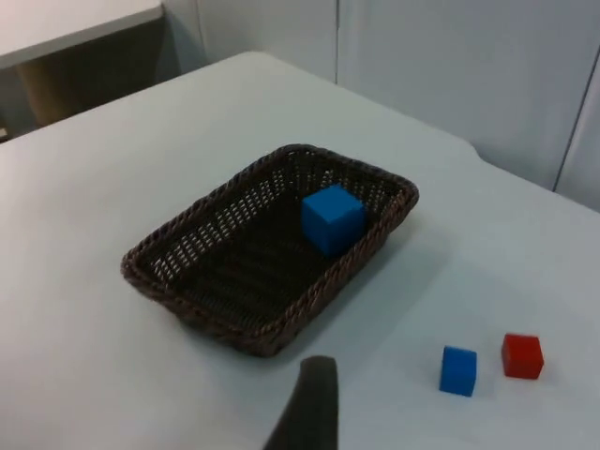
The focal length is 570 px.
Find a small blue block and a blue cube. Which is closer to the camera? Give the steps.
Small blue block: pixel (459, 363), depth ~ 50.0 cm
Blue cube: pixel (334, 217), depth ~ 59.4 cm
Compare the depths: 50.0 < 59.4
Closer to the camera: small blue block
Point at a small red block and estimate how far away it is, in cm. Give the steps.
Position in the image: (521, 351)
Opposite edges: (520, 378), (524, 336)
Apparent size = sqrt((524 - 520)**2 + (378 - 336)**2) = 42 px
Physical size ~ 3.8 cm
Distance = focal length * physical size / apparent size = 570 * 3.8 / 42 = 51.6 cm
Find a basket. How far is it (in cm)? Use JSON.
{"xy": [232, 266], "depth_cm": 62.3}
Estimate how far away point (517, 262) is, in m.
0.64
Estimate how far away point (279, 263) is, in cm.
62.4
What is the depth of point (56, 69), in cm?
138.0
